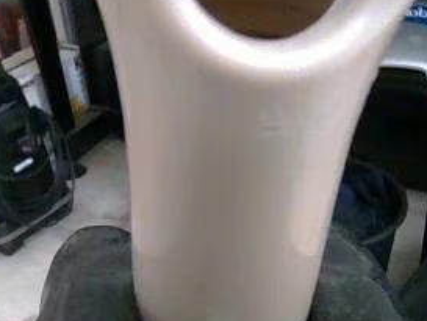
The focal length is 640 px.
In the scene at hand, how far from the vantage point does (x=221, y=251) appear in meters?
0.063

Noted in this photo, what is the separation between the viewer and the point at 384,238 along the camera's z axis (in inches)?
38.34

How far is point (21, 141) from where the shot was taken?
53.04 inches

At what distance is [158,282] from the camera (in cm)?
6.8

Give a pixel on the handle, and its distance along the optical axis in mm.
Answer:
(229, 199), 61 mm

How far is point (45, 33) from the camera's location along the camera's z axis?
154.1cm

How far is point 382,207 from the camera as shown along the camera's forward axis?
105.0 centimetres

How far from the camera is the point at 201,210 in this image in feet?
0.202

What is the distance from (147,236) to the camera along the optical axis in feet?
0.221
